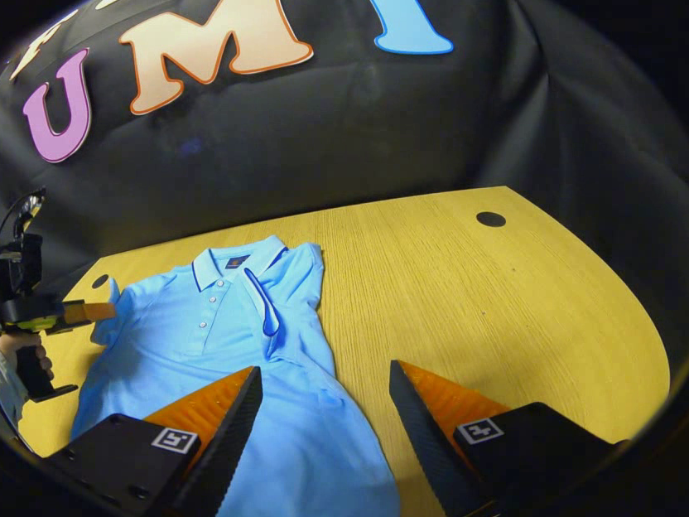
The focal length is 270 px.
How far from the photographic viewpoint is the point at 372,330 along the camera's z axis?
280 millimetres

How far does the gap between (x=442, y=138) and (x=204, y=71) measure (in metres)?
0.48

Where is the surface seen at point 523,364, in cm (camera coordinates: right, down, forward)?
(19.1, 12.4, 20.8)

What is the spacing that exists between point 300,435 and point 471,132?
25.16 inches

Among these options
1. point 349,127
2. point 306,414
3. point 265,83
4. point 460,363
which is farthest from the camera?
point 349,127

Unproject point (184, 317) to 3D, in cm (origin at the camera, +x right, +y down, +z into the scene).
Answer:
(-22.6, 9.7, 31.8)

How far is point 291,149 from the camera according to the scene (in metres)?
0.44

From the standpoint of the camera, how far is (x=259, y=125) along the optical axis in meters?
0.40

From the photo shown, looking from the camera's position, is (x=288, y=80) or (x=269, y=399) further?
(x=288, y=80)

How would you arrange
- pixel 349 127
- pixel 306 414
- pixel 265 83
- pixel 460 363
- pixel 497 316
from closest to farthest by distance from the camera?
pixel 306 414, pixel 460 363, pixel 497 316, pixel 265 83, pixel 349 127

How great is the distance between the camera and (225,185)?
18.26 inches

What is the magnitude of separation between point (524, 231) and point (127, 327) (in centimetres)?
69.9

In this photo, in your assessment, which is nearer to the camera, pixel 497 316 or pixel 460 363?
pixel 460 363

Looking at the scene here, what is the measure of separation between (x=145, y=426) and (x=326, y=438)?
0.17 m

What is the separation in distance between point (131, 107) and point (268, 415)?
1.989 ft

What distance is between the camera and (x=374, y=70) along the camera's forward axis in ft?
1.17

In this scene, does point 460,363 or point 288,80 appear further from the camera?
point 288,80

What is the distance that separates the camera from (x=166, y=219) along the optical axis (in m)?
0.49

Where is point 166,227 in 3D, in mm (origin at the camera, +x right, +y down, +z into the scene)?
(-401, -80, 499)

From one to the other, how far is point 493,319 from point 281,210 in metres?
0.44

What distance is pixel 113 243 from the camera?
488 mm

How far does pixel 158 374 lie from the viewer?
9.26 inches

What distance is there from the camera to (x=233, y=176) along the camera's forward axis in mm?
455
